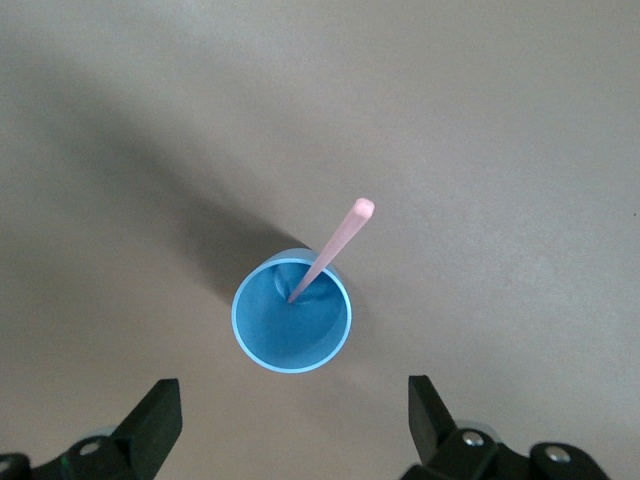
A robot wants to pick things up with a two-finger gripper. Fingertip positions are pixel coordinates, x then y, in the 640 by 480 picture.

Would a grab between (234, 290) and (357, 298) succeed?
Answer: Yes

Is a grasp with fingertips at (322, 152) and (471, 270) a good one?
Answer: No

